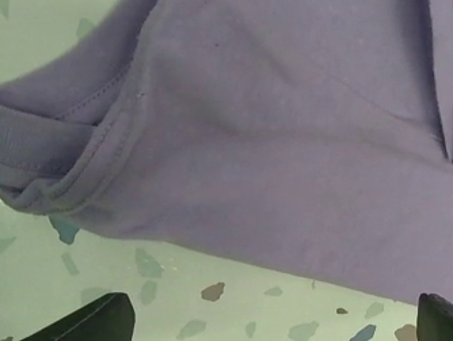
[request] In a left-right mirrored copy of this photo, which side shows the lavender cloth located at column 399, row 93, right or left?
[reply] left
[request] Which half of the picture (right or left) would you mask so that the part of the lavender cloth located at column 399, row 93 disappears?
[reply] right
